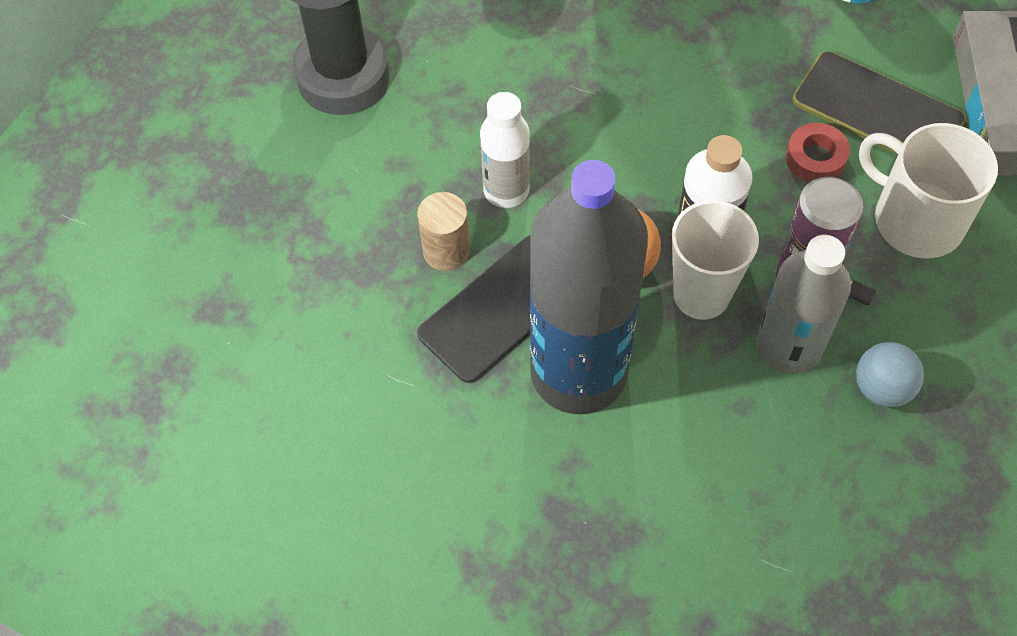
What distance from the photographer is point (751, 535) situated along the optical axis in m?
1.12

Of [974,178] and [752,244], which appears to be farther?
[974,178]

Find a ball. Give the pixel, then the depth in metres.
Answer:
(890, 374), 1.131 metres

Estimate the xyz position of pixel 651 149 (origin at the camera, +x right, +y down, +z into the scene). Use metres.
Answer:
(0.140, -0.166, 1.306)

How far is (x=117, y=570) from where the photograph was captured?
111.7cm

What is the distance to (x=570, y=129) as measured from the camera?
1.32m

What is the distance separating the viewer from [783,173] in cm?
129.0

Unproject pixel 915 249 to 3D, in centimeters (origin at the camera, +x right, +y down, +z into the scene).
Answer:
(37.9, -6.4, 123.3)

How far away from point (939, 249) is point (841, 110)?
0.587 ft

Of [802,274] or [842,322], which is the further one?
[842,322]

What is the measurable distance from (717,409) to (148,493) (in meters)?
0.50

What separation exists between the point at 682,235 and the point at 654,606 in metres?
0.32

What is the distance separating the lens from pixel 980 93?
4.206ft

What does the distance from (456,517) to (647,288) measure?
0.923ft

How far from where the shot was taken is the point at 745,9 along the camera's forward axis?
138.5 cm

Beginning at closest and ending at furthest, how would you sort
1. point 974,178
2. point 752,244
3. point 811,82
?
point 752,244 → point 974,178 → point 811,82

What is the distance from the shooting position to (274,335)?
47.90 inches

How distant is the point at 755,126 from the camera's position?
1317mm
